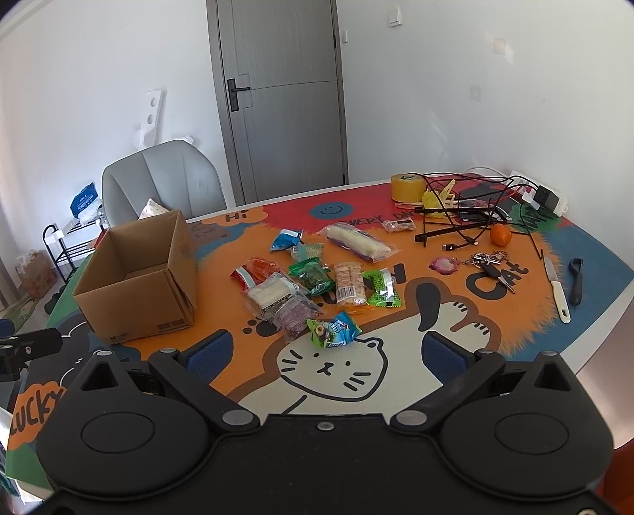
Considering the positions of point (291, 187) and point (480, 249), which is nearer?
point (480, 249)

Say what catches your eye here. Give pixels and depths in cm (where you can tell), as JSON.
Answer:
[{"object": "knife", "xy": [557, 289], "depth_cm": 35.9}, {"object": "peeler", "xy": [576, 281], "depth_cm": 35.6}, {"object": "wire stand", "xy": [467, 213]}, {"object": "blue-green packet", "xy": [335, 329], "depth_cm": 32.4}, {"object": "yellow tape roll", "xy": [407, 185], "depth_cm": 62.9}]

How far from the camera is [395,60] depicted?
1.14 metres

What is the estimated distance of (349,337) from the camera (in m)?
0.33

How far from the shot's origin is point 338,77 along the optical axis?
181.2 centimetres

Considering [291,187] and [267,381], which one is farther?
[291,187]

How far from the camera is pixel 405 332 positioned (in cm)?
34.4

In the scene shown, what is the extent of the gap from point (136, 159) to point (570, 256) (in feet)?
4.40

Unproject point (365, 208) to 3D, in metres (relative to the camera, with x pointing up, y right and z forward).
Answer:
(0.116, 0.087, 0.638)

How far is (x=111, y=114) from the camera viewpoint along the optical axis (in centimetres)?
144.3

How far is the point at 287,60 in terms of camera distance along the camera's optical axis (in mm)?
1654

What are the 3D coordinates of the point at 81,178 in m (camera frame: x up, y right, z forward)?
(0.616, -1.819, 1.574)

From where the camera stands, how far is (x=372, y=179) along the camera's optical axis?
70.44 inches

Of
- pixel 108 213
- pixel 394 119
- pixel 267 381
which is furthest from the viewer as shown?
pixel 394 119

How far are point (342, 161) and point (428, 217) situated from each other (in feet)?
5.69

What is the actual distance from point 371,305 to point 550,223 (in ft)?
1.68

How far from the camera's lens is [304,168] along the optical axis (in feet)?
6.96

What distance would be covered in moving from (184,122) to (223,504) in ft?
6.97
